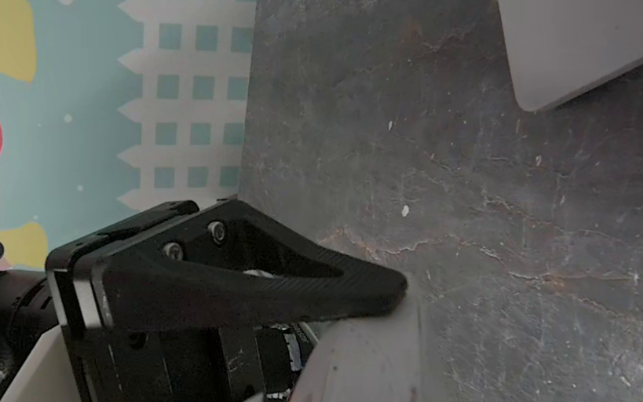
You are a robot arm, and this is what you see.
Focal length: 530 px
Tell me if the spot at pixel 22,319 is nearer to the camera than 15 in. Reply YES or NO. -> YES
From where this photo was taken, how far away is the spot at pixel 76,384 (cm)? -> From the lens, the spot at pixel 76,384 is about 15.8 cm away.
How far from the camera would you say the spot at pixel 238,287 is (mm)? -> Relative to the camera, the spot at pixel 238,287 sits at a depth of 137 mm.
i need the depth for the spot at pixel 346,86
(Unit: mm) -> In camera coordinates, the spot at pixel 346,86 has a depth of 462 mm.
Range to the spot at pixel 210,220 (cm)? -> The spot at pixel 210,220 appears at a camera distance of 16.7 cm.
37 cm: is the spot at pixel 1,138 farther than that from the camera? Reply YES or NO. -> YES
